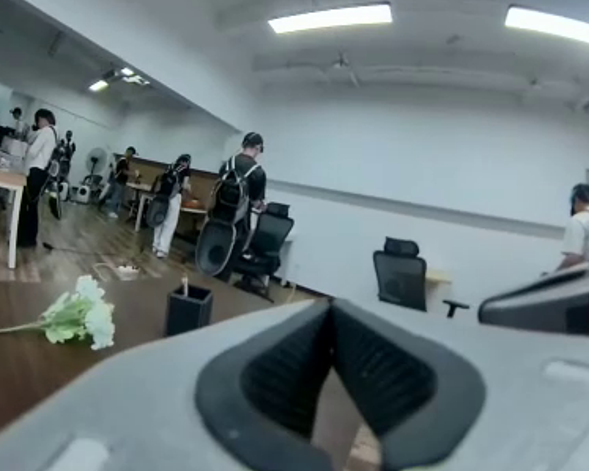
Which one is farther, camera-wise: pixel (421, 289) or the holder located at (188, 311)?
The farther one is pixel (421, 289).
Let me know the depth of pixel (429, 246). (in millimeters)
I'd estimate 2718 millimeters.
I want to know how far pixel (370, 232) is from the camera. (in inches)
119.8 inches from the camera.
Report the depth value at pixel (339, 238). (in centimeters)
Approximately 324.5 centimeters.
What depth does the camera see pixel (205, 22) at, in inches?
It's 89.3 inches away.
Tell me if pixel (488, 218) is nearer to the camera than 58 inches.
no
